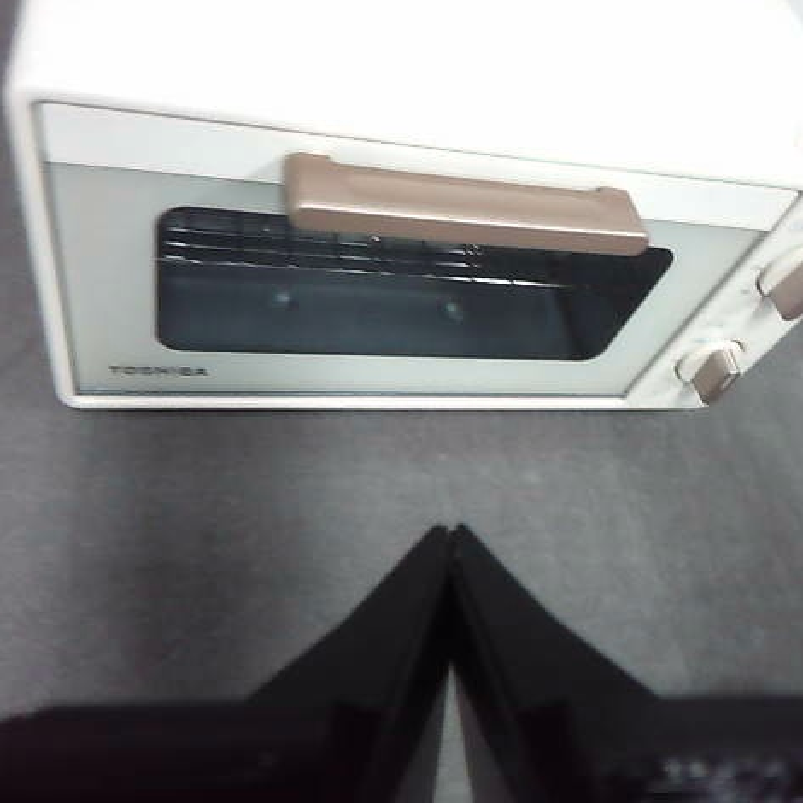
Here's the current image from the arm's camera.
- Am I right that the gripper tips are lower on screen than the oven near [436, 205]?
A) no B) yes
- B)
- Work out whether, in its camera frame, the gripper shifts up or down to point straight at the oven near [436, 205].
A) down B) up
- B)
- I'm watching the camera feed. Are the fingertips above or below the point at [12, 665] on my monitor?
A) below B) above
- B)
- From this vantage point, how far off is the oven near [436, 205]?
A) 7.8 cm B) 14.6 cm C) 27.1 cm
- C)
